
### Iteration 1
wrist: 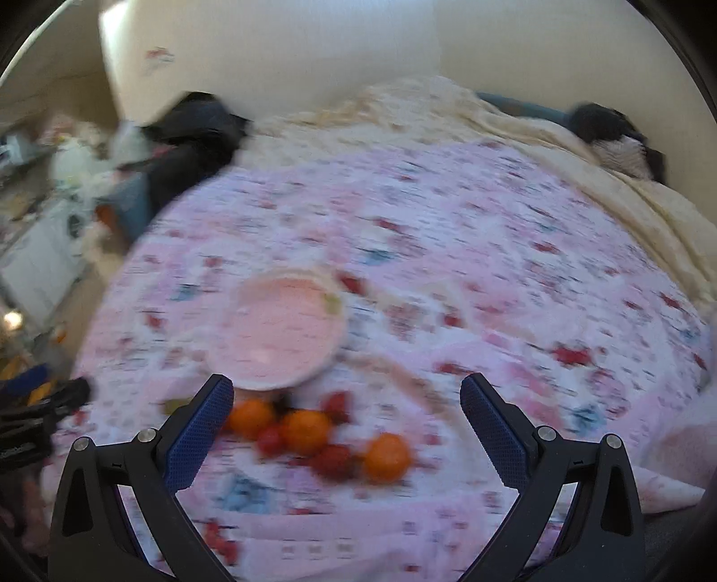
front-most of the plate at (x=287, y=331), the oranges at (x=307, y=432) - the oranges
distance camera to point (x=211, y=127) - 95.2 centimeters
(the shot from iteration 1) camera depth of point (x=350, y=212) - 51.6 centimeters
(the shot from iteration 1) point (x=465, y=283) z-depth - 33.0 centimeters

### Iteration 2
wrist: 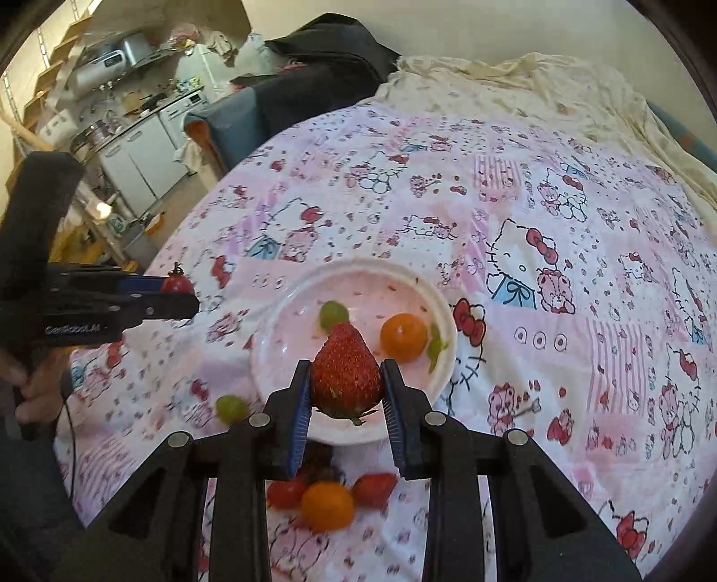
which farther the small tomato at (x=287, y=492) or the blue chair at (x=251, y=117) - the blue chair

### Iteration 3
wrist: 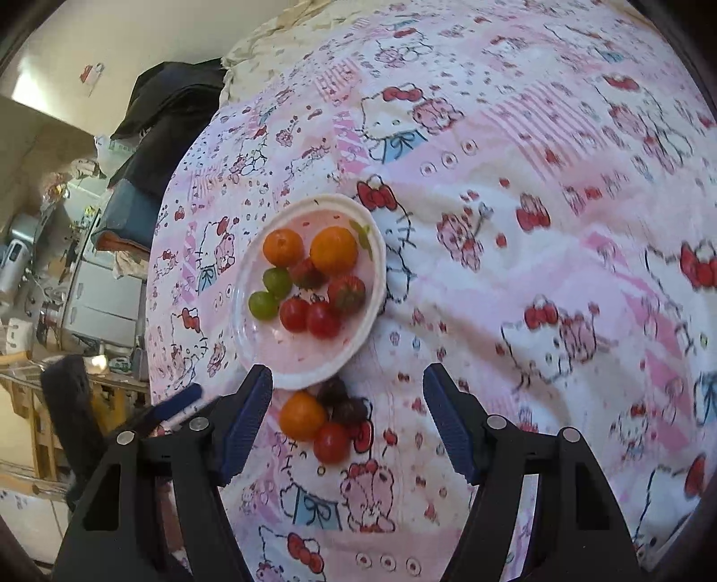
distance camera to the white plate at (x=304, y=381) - 22.2 centimeters
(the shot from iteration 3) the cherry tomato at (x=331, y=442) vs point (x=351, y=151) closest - the cherry tomato at (x=331, y=442)
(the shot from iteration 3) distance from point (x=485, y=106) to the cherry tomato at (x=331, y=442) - 32.6 centimeters
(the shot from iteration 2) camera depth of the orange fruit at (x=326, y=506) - 15.6 centimeters
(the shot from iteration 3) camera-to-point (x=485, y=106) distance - 19.0 centimeters
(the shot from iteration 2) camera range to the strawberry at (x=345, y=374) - 10.6 centimeters
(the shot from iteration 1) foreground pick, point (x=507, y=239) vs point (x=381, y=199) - point (x=507, y=239)
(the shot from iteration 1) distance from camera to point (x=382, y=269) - 38.1 centimeters
